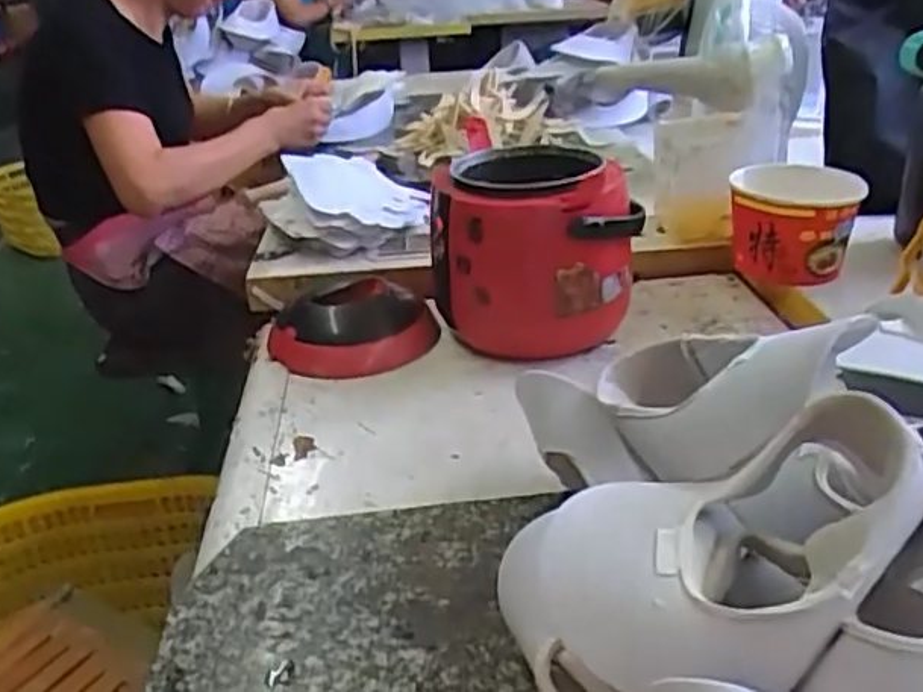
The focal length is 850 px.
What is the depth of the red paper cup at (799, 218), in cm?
84.9
